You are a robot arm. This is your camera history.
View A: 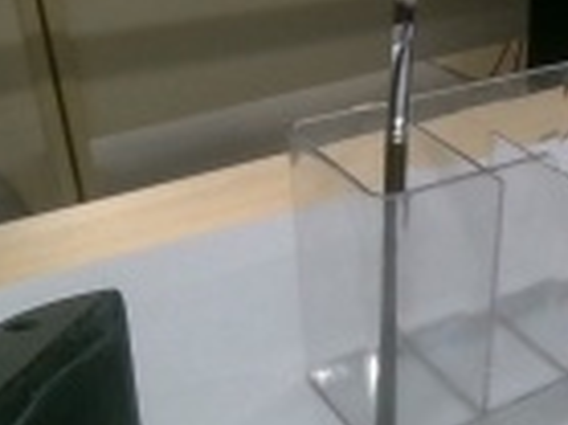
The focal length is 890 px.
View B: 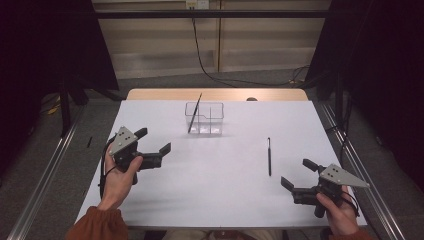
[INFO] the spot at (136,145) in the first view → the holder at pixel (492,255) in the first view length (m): 1.464
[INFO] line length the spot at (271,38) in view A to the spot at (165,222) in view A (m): 1.227
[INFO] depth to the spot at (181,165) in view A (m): 1.788
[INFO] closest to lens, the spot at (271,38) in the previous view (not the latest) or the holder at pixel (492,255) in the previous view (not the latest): holder at pixel (492,255) in the previous view (not the latest)
